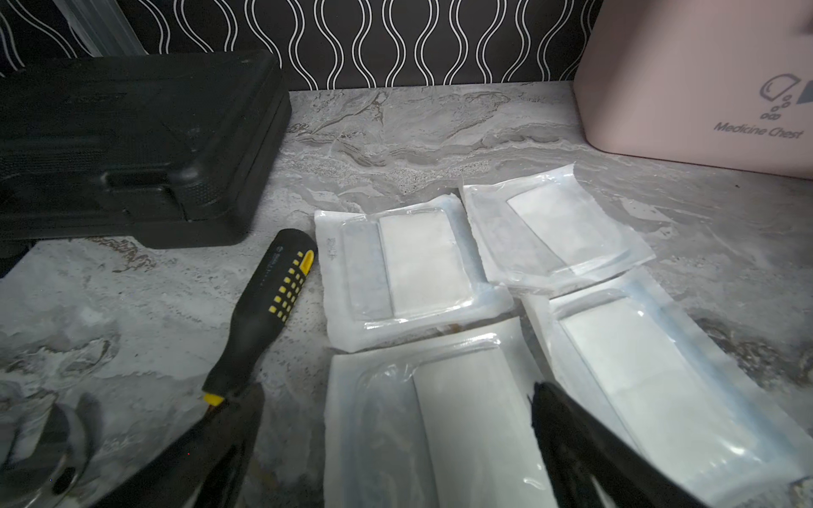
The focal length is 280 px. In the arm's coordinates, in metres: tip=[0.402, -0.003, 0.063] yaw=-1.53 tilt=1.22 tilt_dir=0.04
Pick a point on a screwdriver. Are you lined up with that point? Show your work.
Screwdriver: at (269, 295)
Where the gripper would land if lowered vertically: (400, 434)
Offset right in the image ≈ -0.072 m
Offset up in the image ≈ 0.058 m
Image right, in the arm's axes = (cos(yaw), sin(yaw)) = (cos(-1.53), sin(-1.53)) = (0.041, -0.999)
Image up, in the arm's axes = (-sin(yaw), cos(yaw)) = (0.999, 0.041)
Move = offset right × image right + offset up × image up = -0.072 × (0.041, -0.999) + 0.058 × (0.999, 0.041) = (0.055, 0.074) m
Goal = tip + move = (0.402, -0.003) + (0.055, 0.074) = (0.457, 0.071) m
Length of the move = √(0.055² + 0.074²) = 0.092 m
Lined up (within 0.02 m)? 0.092 ≥ 0.02, so no
